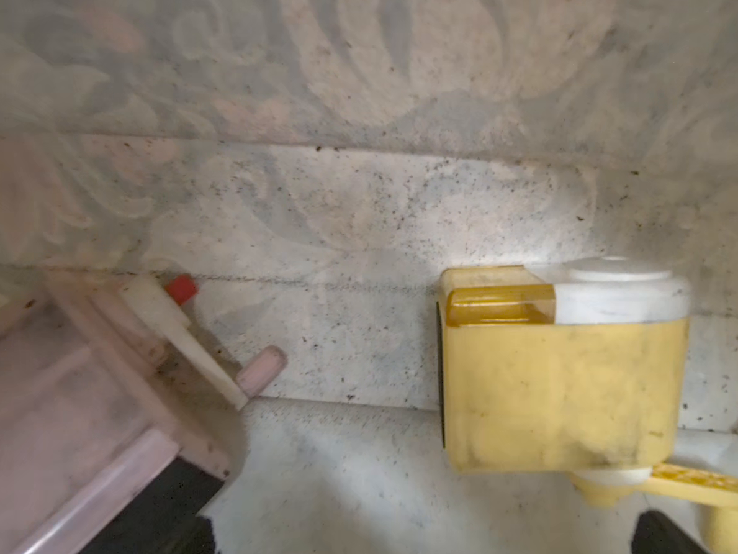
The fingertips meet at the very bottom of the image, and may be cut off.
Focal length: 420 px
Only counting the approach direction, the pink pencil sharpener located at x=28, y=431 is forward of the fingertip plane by 2.6 cm.
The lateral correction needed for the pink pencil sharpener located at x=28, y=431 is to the left.
